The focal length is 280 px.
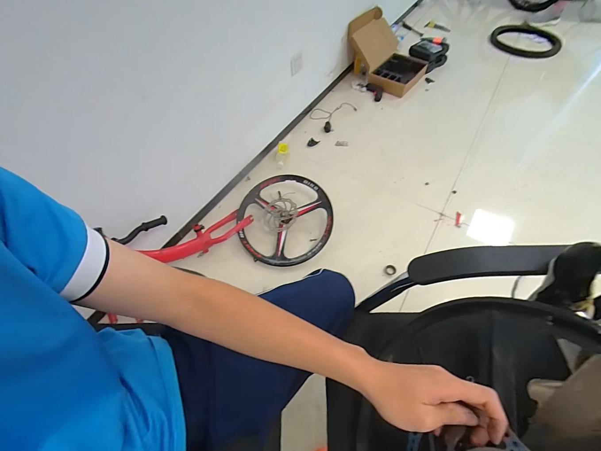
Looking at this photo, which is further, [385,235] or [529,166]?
[529,166]

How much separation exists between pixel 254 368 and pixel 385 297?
0.884 feet

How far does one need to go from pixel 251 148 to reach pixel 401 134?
0.889m

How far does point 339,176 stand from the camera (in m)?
1.424

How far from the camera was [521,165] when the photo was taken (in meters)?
1.412

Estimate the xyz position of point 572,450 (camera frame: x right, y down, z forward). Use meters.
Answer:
(0.306, 0.253, 0.315)

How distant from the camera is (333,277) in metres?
0.588

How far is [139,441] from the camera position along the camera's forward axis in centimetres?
33.5

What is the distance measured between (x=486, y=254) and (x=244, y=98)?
2.814ft

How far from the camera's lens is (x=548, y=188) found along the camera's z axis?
1352 millimetres

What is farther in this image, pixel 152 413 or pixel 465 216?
pixel 465 216

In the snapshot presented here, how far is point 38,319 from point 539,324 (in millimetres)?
500

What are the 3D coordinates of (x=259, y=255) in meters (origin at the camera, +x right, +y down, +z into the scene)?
(-0.172, 0.124, 1.161)

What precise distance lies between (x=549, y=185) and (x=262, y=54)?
4.848ft

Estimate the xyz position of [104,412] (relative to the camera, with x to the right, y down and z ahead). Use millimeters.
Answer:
(-202, 193, 289)

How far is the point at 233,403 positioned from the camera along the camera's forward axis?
435 millimetres

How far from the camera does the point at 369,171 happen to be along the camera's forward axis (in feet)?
4.722

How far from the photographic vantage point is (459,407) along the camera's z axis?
0.302m

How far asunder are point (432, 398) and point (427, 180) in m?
1.277

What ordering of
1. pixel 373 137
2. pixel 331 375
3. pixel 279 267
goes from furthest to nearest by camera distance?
pixel 373 137, pixel 279 267, pixel 331 375

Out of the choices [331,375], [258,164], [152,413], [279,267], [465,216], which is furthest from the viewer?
[258,164]

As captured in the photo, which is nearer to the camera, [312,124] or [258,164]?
[258,164]

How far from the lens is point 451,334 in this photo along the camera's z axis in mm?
414
